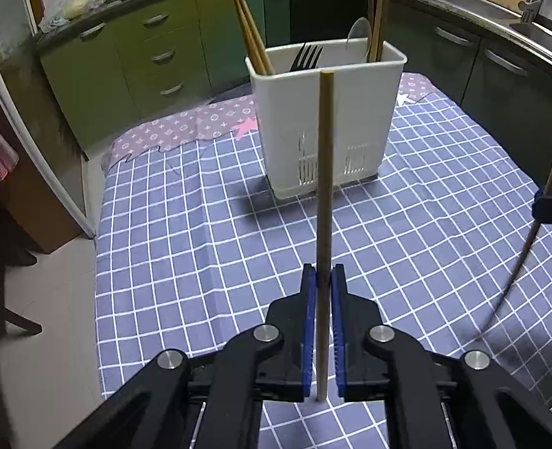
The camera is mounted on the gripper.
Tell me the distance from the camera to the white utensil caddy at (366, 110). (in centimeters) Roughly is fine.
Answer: 27
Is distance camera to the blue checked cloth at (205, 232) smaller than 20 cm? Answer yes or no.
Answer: no
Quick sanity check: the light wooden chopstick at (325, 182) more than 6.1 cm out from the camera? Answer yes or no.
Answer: yes
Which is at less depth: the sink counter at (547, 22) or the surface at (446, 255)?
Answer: surface at (446, 255)
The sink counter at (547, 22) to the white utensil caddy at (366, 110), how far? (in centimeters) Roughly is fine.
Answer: 123
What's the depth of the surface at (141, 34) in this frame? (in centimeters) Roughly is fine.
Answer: 124
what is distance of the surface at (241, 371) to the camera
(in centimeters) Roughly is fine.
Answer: 7
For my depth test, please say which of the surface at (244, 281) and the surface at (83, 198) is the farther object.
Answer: surface at (83, 198)
